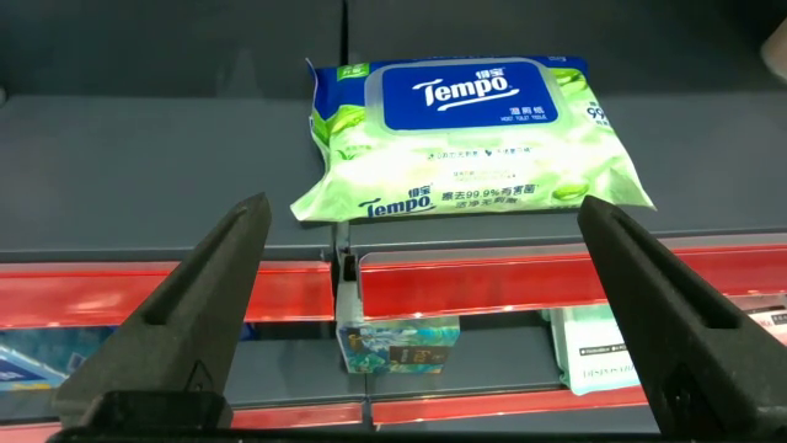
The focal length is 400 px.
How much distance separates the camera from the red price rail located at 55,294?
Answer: 8.9 in.
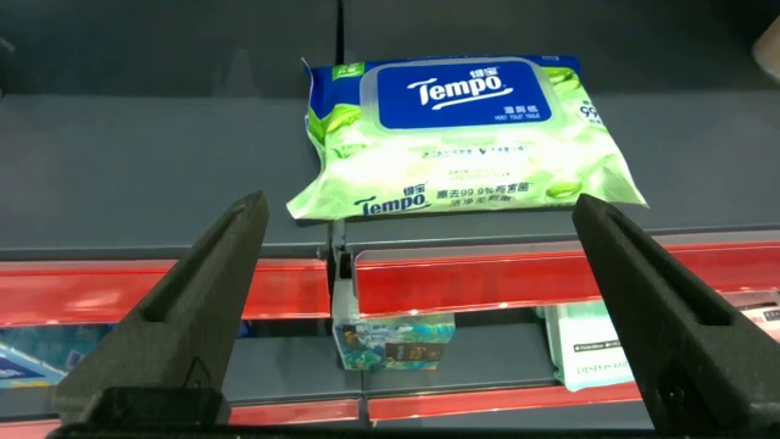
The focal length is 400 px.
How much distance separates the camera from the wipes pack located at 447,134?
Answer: 8.6 in.
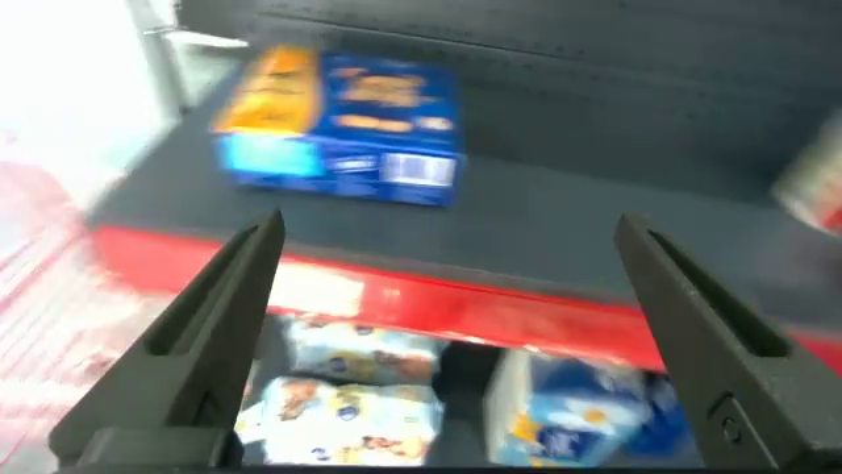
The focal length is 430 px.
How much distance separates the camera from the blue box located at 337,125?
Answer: 11.5 in.
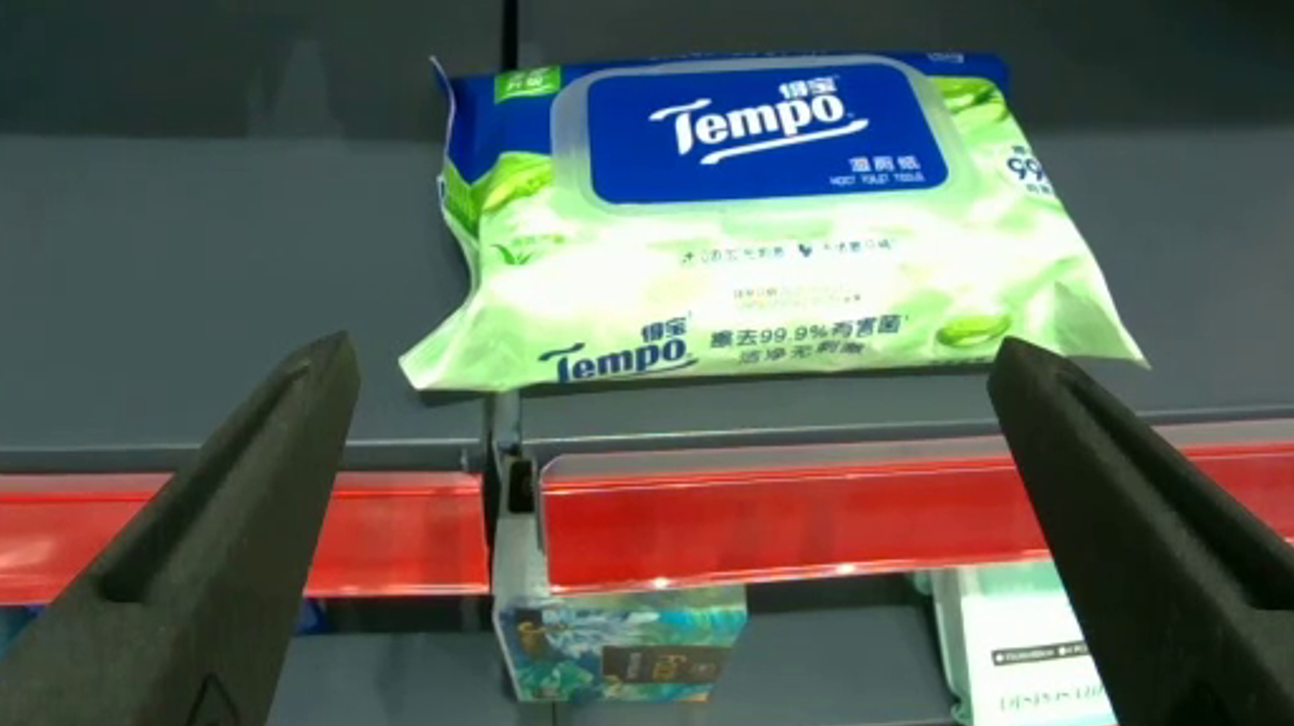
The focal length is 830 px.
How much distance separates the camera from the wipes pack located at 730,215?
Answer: 8.6 in.
